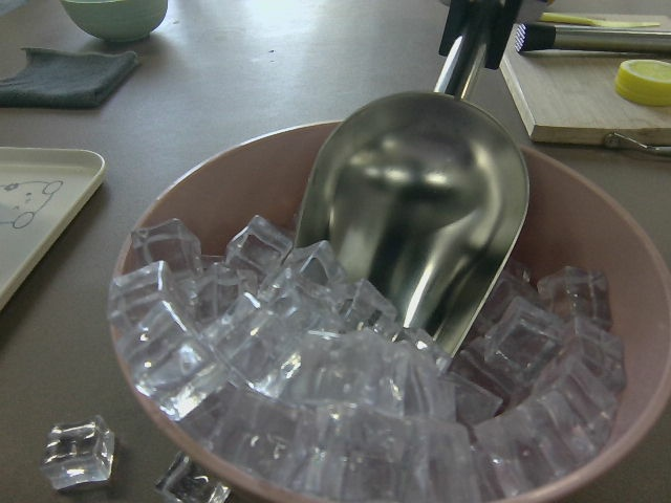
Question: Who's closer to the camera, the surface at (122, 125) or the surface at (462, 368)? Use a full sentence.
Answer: Of the surface at (122, 125) and the surface at (462, 368), nearest the camera position is the surface at (462, 368).

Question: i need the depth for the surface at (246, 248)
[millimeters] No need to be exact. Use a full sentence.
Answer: From where the picture was taken, the surface at (246, 248) is about 219 mm away.

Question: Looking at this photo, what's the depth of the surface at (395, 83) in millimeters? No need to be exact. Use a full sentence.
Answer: The camera sees the surface at (395, 83) at a depth of 527 mm.

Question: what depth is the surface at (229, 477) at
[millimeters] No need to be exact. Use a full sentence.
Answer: The surface at (229, 477) is at a depth of 128 mm.

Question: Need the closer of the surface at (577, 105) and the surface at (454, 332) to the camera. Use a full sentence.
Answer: Between the surface at (577, 105) and the surface at (454, 332), the one closer to the camera is the surface at (454, 332).

